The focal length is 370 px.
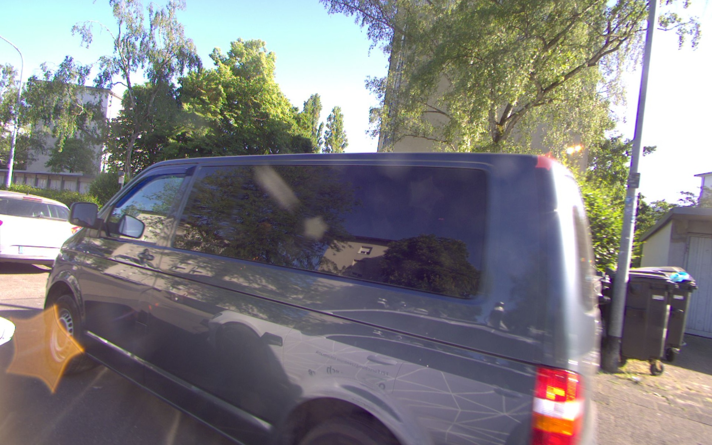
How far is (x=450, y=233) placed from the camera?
1577mm

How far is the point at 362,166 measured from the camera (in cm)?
189

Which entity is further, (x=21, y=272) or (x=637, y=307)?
(x=21, y=272)

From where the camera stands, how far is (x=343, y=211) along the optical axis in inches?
75.9

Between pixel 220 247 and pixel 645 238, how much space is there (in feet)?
48.4

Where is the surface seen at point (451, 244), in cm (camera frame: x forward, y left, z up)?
(158, -40, -5)

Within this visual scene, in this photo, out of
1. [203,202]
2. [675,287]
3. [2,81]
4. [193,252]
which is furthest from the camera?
[2,81]

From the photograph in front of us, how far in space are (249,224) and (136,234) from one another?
114 cm

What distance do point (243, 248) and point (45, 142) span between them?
56708 millimetres

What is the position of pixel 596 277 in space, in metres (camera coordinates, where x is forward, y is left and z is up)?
(1.59, -1.04, -0.19)

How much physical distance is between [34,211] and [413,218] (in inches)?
397

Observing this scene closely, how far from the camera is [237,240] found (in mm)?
2583

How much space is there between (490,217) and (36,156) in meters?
70.1

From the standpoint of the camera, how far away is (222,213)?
253cm

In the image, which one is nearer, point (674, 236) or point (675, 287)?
point (675, 287)

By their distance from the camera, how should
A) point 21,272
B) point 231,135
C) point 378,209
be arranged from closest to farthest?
point 378,209 < point 21,272 < point 231,135

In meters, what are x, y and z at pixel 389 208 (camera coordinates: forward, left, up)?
(1.75, -0.15, 0.11)

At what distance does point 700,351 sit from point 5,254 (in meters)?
12.5

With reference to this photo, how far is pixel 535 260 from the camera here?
1.31 m

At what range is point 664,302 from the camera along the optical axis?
4.79 metres

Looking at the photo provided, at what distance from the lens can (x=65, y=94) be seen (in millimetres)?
18912

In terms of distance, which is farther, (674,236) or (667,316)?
(674,236)

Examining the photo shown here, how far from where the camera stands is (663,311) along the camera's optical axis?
477 centimetres
